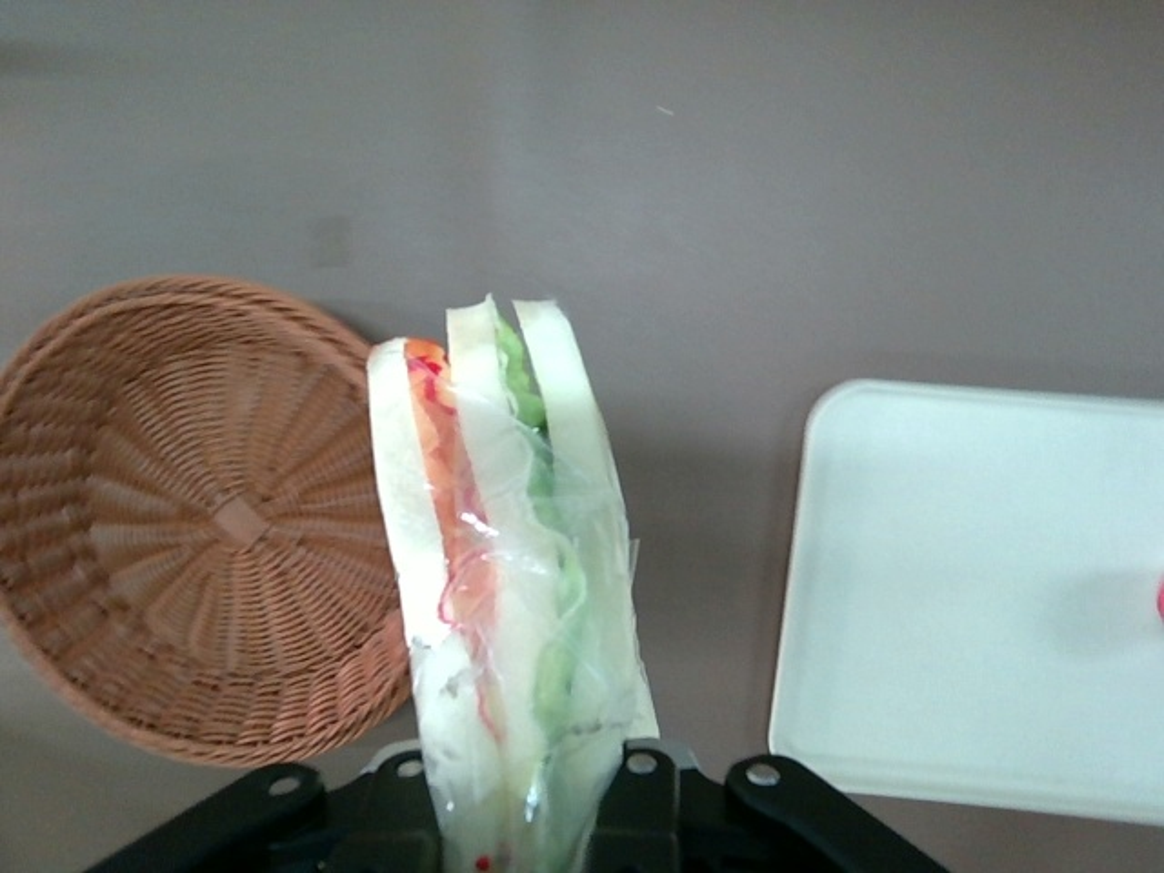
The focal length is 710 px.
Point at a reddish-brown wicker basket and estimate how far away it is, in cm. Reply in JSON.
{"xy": [182, 526], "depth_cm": 44.8}
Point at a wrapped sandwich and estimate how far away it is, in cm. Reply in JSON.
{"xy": [506, 584], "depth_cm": 12.9}
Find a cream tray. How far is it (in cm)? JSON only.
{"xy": [983, 584], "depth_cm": 43.8}
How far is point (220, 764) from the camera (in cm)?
42.2
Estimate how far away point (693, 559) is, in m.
0.45
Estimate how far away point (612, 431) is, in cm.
43.9
